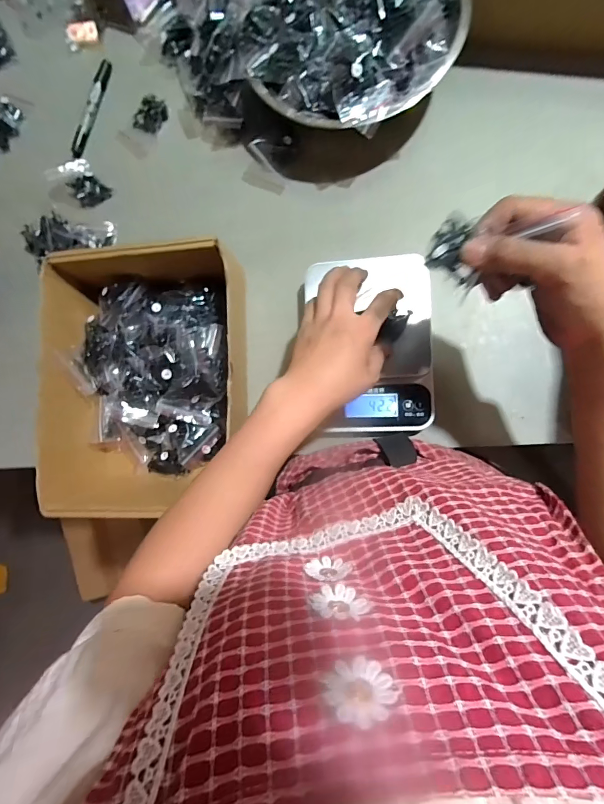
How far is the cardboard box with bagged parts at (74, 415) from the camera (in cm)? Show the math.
Edges: (142, 245), (142, 518)
Real size: about 32.5 cm
Size in pixels = 518 - 245 = 273 px
Focal length: about 390 px
Distance from the camera = focal length * real size / size in pixels = 390 * 32.5 / 273 = 46.4 cm
